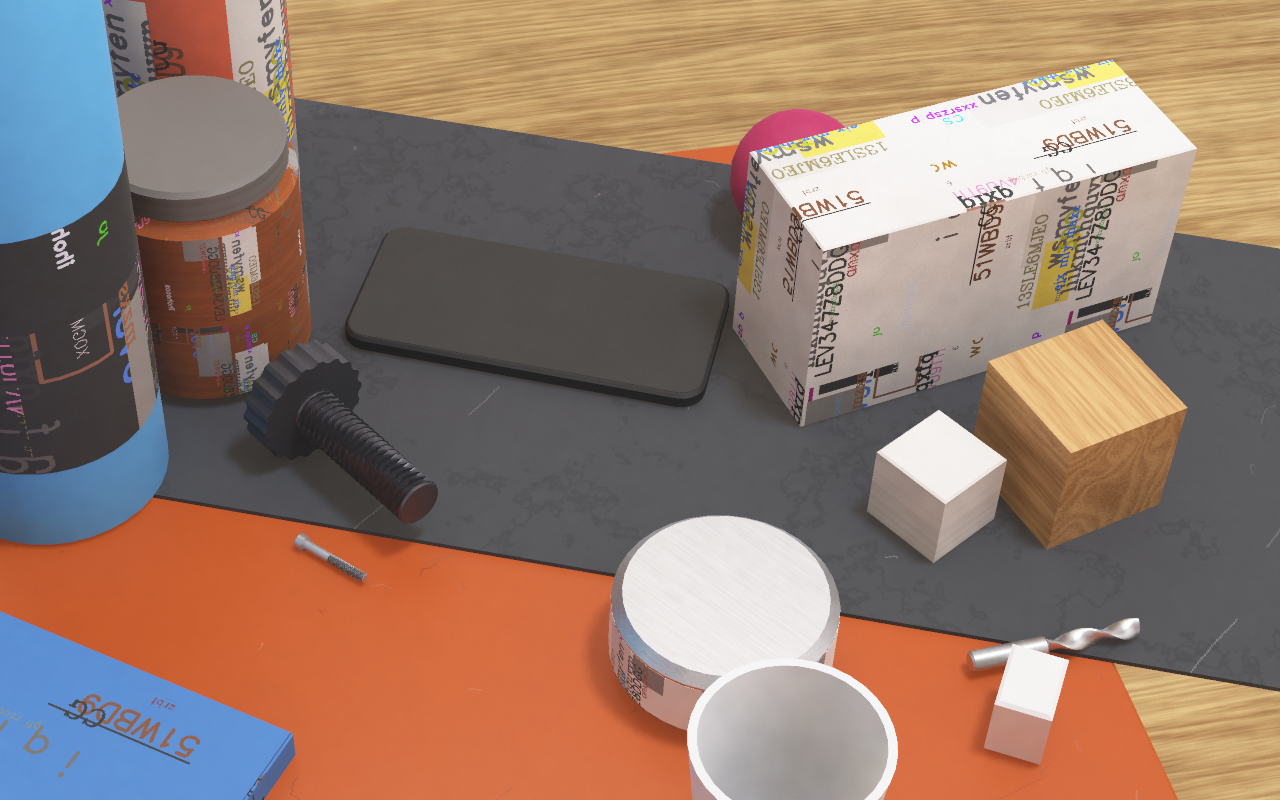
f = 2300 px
depth from camera for the bolt at pixel (324, 418)
No need to be exact. -> 908 mm
Check which of the phone at pixel (540, 316) and point (14, 710) is farther from the camera. -> the phone at pixel (540, 316)
Find the depth of the block at pixel (1078, 432). No need to be exact. -> 887 mm
Could you tell me how far apart the bolt at pixel (324, 418) and the phone at pixel (540, 316) really are? No need to be exact. -> 123 mm
Which one is farther, camera-wise: point (710, 716) or point (295, 400)? -> point (295, 400)
Give the depth of point (613, 676) relative to the camera. No need to be exact. -> 867 mm
Checking: how far is point (297, 263) from my camera right now? No need to be exact. -> 938 mm
